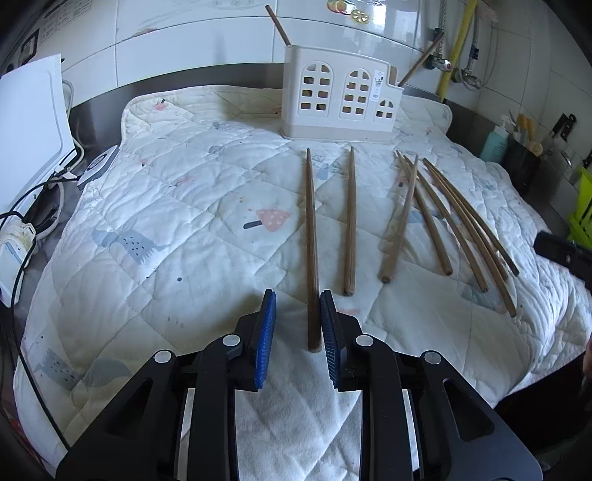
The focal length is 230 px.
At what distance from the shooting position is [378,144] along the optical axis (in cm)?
33.4

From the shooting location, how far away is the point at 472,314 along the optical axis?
0.409 ft

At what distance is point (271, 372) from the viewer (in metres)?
0.097

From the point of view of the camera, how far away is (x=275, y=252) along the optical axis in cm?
15.3

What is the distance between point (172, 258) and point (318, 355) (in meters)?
0.112

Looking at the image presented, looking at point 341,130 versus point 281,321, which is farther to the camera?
point 341,130

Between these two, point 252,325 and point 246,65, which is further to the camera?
point 246,65

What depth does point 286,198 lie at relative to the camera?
0.652ft

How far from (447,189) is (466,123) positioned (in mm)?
515

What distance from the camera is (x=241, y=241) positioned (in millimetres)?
157

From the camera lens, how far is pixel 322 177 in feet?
0.757

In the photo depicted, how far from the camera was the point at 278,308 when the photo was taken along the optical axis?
0.124 metres

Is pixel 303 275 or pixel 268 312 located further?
pixel 303 275

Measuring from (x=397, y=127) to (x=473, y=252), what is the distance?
0.389 m

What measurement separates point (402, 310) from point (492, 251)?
138mm

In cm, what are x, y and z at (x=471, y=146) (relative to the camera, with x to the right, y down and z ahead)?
(56.1, -30.3, 53.6)

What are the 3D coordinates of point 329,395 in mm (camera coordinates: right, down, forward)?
(15, 75, 90)
